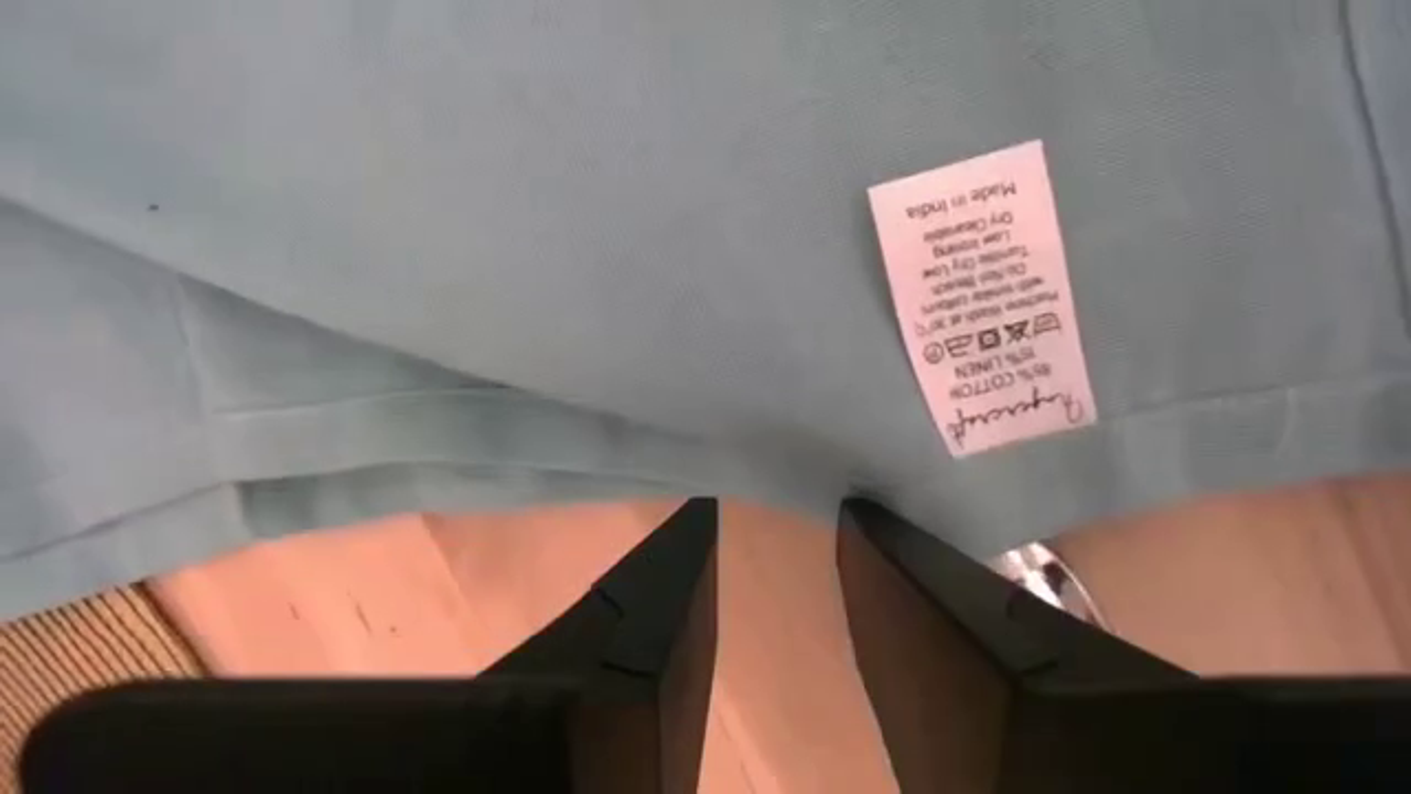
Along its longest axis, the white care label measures 0.04m.
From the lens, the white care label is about 0.10m away.
